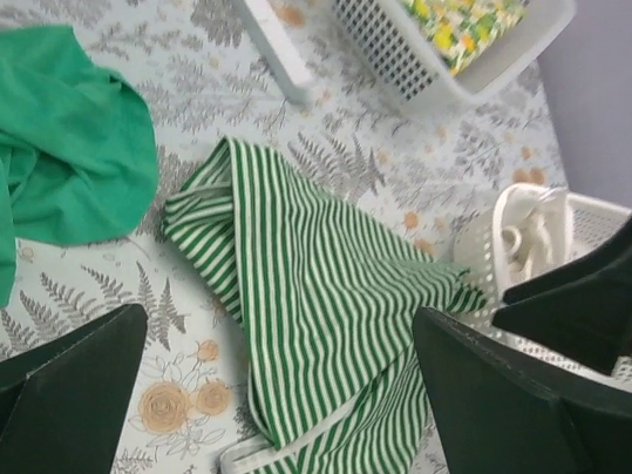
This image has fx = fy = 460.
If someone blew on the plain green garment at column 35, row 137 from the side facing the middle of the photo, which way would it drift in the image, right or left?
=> Left.
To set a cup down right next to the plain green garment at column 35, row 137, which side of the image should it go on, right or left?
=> Left.
